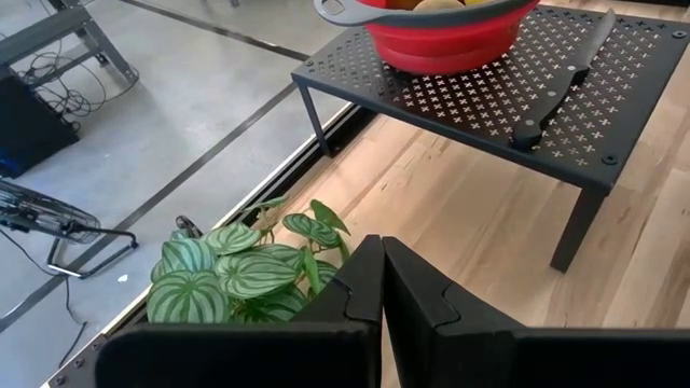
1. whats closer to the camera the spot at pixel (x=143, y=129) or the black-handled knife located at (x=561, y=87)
The black-handled knife located at (x=561, y=87).
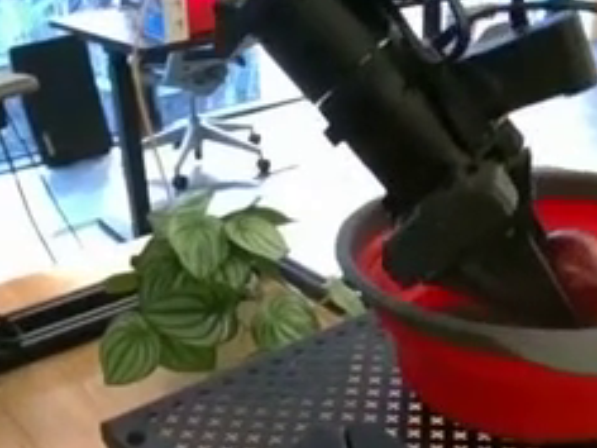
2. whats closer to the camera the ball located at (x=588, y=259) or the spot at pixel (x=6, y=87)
The ball located at (x=588, y=259).
